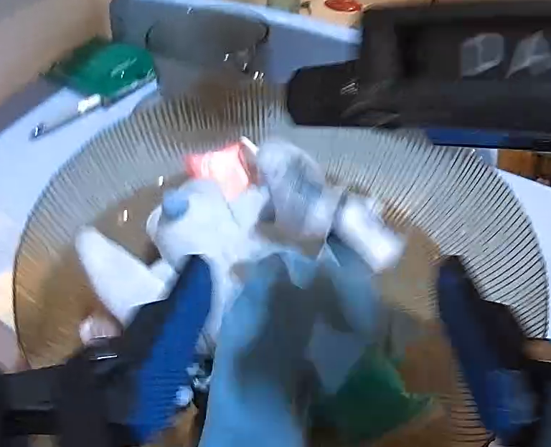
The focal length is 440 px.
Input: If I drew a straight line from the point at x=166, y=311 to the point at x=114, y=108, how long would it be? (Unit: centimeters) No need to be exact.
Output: 35 cm
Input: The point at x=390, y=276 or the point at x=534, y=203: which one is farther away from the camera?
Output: The point at x=534, y=203
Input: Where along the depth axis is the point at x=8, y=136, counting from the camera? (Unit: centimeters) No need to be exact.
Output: 37 cm
